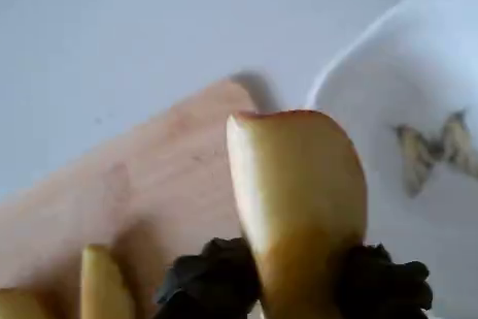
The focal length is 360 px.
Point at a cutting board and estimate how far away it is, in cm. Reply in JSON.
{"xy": [157, 192], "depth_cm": 23.4}
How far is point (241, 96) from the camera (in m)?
0.235
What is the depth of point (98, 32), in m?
0.269
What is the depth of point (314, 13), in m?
0.240
